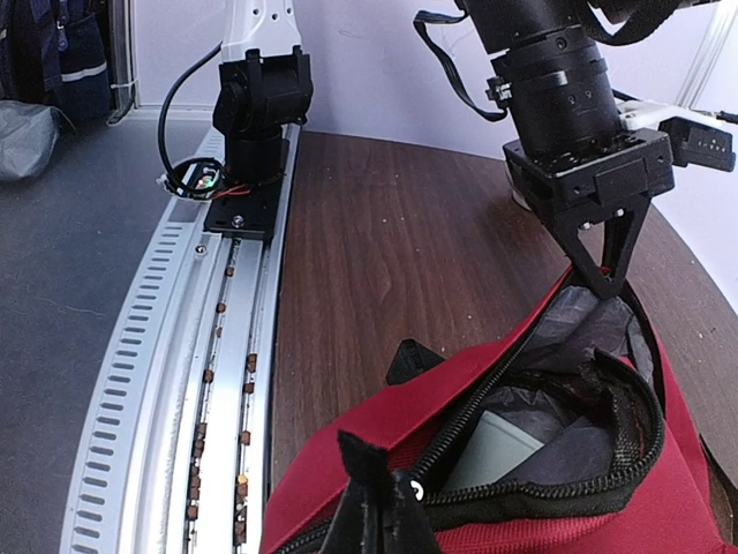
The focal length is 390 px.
Please tell me the depth of the point at 256,114 as seen from the camera.
A: 0.315 m
B: 0.577 m
A: 0.315 m
At what distance from the camera does the point at 228,174 appear?
A: 0.390 m
B: 0.202 m
A: 0.390 m
Give me the depth of the point at 587,130.
A: 0.274 m
B: 0.049 m
C: 0.154 m
D: 0.086 m
C: 0.154 m
is the camera less than 1 m away from the point at 129,111
A: No
B: Yes
B: Yes
